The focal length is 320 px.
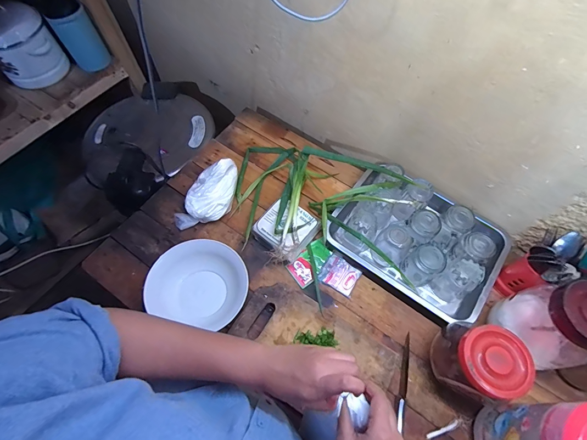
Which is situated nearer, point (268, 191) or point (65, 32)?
point (268, 191)

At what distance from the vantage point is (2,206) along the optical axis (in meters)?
1.32

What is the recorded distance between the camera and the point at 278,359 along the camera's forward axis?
15.62 inches

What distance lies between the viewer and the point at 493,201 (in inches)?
26.12

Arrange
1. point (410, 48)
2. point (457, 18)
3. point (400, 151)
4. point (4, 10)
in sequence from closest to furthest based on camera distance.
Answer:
point (457, 18) → point (410, 48) → point (400, 151) → point (4, 10)

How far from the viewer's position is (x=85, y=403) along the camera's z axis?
245 millimetres

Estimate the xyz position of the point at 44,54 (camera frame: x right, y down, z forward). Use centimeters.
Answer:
(-73.9, -49.3, 94.1)

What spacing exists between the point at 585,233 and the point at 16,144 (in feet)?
4.75

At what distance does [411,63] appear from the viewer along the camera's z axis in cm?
57.1

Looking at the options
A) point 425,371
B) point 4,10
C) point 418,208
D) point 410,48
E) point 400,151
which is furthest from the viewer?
point 4,10

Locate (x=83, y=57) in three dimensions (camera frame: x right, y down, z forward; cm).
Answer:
(-69.1, -53.4, 104.3)

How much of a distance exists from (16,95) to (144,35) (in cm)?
46.2

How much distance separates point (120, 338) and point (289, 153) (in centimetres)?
55.1

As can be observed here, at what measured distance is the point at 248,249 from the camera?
27.97 inches

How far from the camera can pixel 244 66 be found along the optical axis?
0.90 m

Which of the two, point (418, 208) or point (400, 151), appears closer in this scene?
point (418, 208)

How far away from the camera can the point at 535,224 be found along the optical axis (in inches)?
25.43

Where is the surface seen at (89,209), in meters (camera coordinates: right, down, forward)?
(-0.855, -0.045, 1.330)

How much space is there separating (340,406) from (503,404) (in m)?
0.32

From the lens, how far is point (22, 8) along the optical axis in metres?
0.91

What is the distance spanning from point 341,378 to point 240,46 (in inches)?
32.75

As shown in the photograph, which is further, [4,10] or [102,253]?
[4,10]

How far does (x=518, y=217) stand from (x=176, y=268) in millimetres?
711
